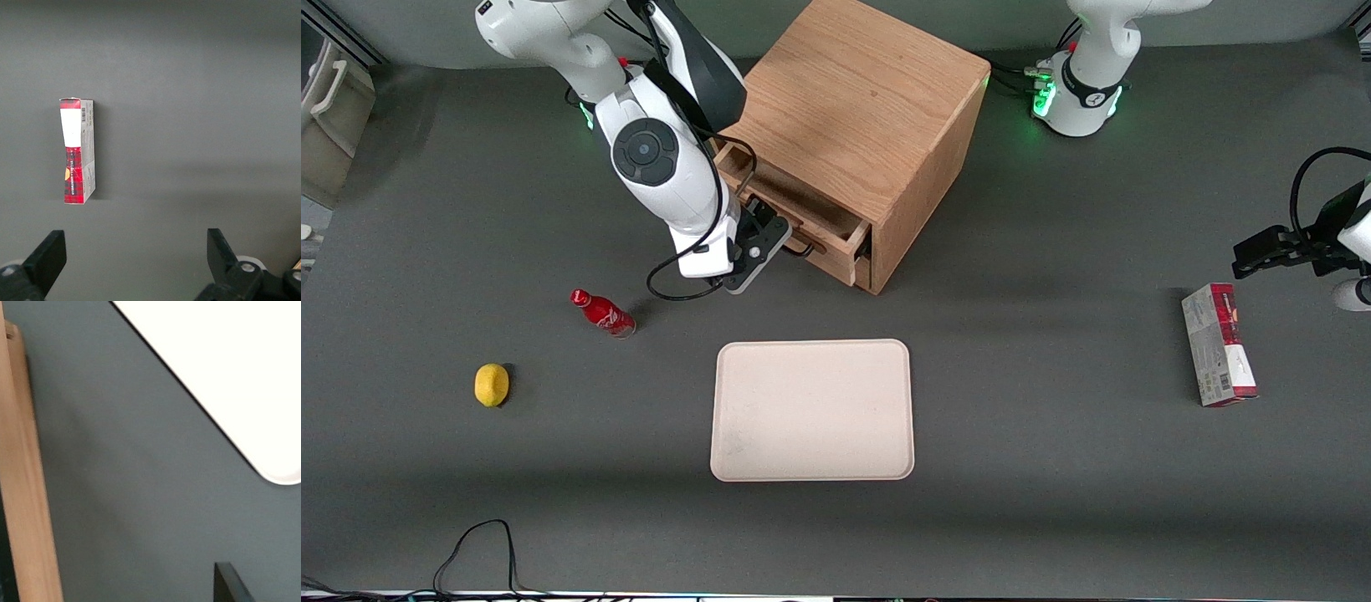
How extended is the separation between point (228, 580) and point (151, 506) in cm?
28.1

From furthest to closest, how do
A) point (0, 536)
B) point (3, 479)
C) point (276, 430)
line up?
point (276, 430), point (3, 479), point (0, 536)

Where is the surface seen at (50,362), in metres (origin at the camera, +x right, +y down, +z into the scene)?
(-0.111, -0.099, 0.387)

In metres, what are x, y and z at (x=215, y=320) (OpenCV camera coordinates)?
(0.067, -0.134, 0.364)

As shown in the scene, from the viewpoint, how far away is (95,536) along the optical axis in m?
0.417

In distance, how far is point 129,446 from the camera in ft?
1.297

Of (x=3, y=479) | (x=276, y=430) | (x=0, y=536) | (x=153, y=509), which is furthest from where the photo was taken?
(x=153, y=509)

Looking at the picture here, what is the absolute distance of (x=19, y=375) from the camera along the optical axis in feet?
1.202

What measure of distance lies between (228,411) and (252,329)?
0.086m

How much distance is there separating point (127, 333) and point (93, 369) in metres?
0.053

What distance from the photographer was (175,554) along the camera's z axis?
412mm

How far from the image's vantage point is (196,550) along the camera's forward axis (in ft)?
1.340

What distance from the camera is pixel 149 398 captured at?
384 mm

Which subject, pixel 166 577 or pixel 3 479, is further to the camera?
pixel 166 577

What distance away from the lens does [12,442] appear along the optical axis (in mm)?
237

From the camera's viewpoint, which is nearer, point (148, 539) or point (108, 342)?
point (108, 342)

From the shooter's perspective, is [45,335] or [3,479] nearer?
[3,479]

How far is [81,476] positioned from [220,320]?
0.227 m

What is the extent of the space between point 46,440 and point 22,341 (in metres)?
0.114

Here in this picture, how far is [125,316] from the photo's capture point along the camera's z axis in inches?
14.64

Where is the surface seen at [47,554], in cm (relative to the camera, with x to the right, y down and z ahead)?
(-11.8, 11.7, 39.6)

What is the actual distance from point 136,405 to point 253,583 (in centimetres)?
24.1

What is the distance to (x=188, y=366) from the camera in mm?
373
